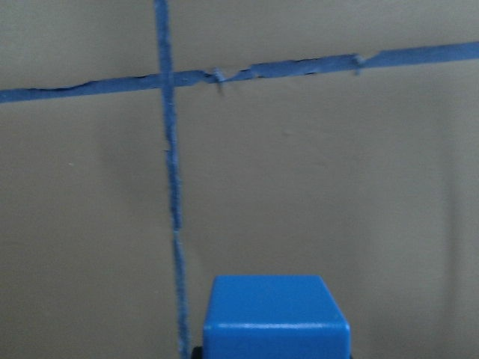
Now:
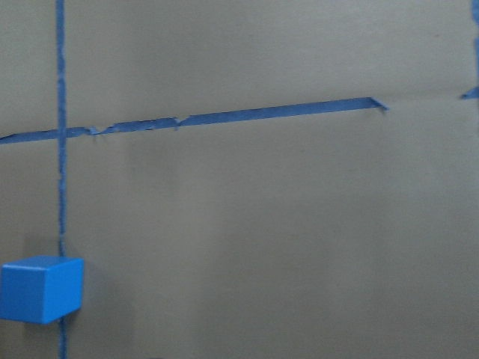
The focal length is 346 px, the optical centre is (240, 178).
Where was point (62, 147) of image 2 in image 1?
[169, 102]
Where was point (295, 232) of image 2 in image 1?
out of view
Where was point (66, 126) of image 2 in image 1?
[174, 68]
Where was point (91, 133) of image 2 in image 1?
[214, 80]
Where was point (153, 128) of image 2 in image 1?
[318, 71]
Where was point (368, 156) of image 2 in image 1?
out of view
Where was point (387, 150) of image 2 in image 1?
out of view
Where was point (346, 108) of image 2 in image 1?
out of view
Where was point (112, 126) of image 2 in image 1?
[248, 68]
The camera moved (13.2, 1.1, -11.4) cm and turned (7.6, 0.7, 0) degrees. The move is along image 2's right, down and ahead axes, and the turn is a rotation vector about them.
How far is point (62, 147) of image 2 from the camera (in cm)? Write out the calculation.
In image 1: (169, 102)
Lens distortion: small
Corrected for the turn = (169, 102) rotated by (-7.6, -0.7, 0) degrees = (166, 149)
Shift in x = 166 - 62 = 104 px
Pixels from centre = 166 - 240 = -74 px
Depth = (focal length * move right - pixels from centre * move ahead) / shift = (346 * 13.2 - (-74) * (-11.4)) / 104 = (4567.2 - 843.6) / 104 = 3723.6 / 104 = 35.8 cm
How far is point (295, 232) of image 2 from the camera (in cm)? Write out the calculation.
In image 1: out of view, so can't triangulate
Depth by eye ~ 31.1 cm
